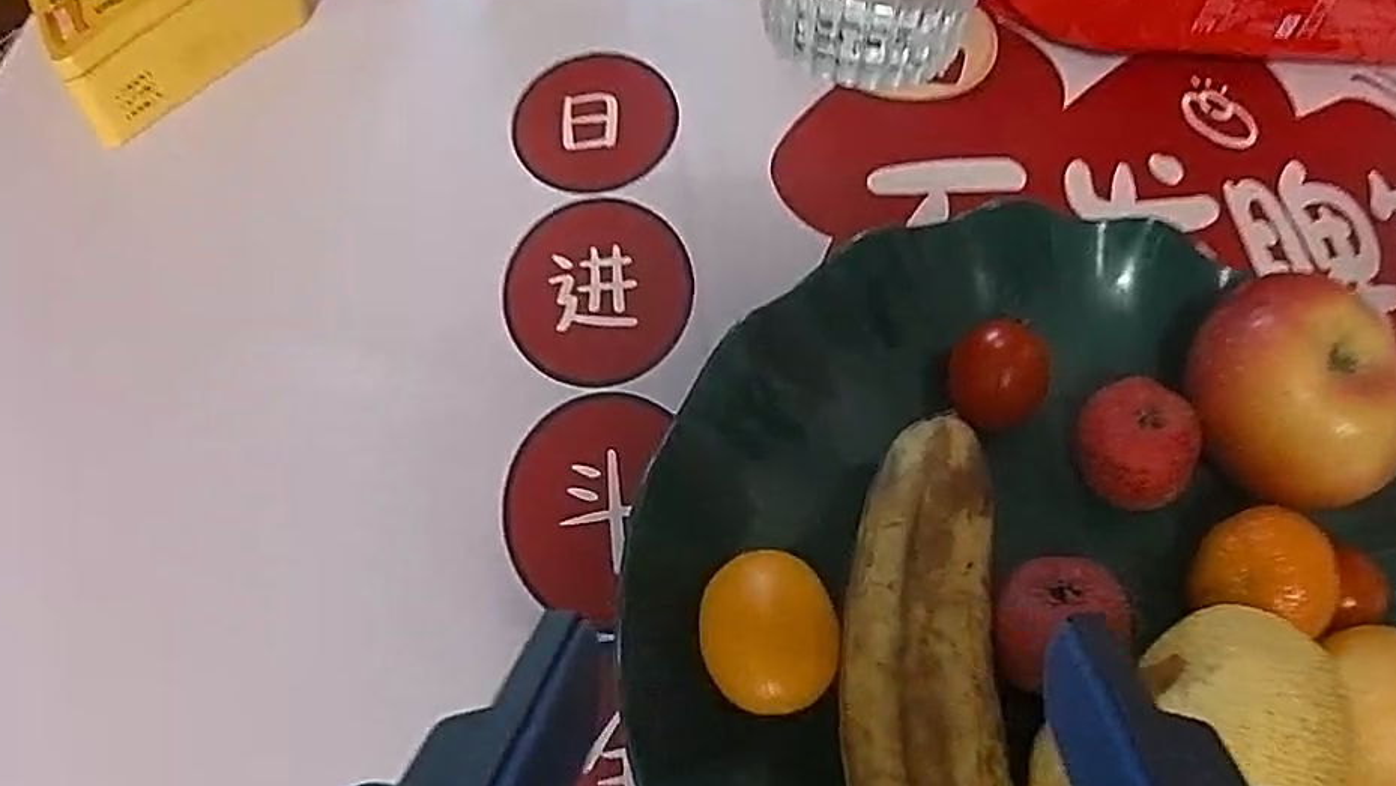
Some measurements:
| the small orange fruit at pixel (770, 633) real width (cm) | 3 |
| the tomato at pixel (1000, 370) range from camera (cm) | 24 |
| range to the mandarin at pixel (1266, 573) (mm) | 202 |
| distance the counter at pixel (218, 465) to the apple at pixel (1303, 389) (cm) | 29 |
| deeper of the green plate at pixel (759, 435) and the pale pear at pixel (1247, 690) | green plate |
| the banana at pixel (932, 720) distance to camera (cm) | 18 |
